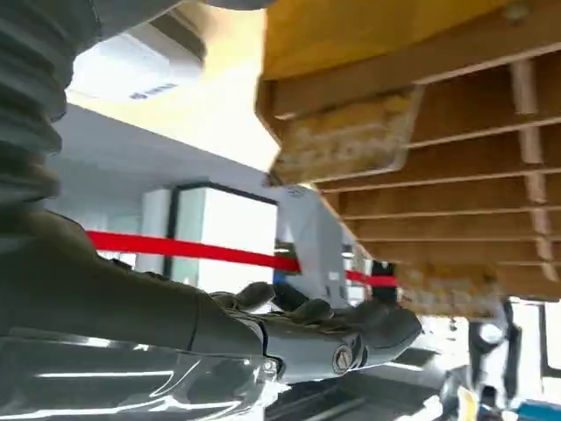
Q1. How much extra distance from the camera does the spot at pixel column 285, row 109 have compared with the card at column 343, row 139?
A1. 2.7 cm

Q2. Camera-wise, the spot at pixel column 84, row 70 or the spot at pixel column 387, row 59, which is closer?
A2. the spot at pixel column 387, row 59

Q3. Looking at this photo, what's the depth of the spot at pixel column 393, row 123?
A3. 12.4 cm

Q4. Compare the depth of the spot at pixel column 493, row 279 and the spot at pixel column 414, row 175. Which is farther?
A4. the spot at pixel column 493, row 279

